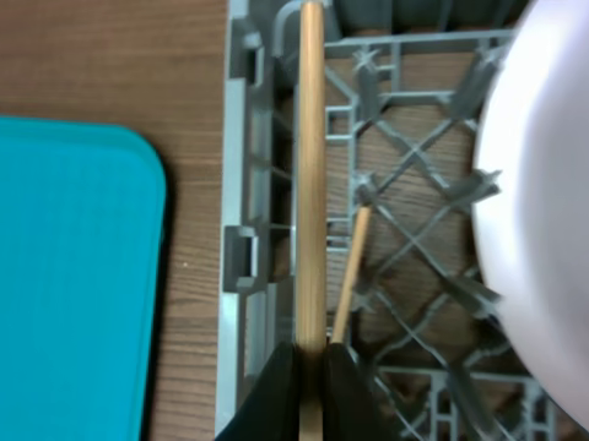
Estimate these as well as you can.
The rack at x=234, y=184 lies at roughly 177 mm from the camera.
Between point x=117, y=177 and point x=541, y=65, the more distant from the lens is point x=117, y=177.
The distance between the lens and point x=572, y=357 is 170 mm.
